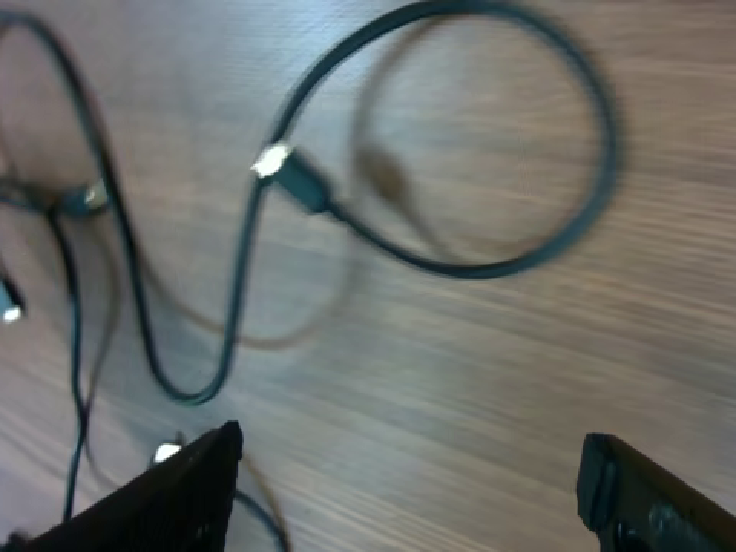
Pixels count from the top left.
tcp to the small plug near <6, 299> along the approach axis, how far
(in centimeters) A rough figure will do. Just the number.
22

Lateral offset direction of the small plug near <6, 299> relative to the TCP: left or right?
left

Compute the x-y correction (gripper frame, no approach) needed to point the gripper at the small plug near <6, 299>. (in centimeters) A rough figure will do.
left: 28 / down: 8

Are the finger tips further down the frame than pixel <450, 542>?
no

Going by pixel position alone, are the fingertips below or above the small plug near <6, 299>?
below

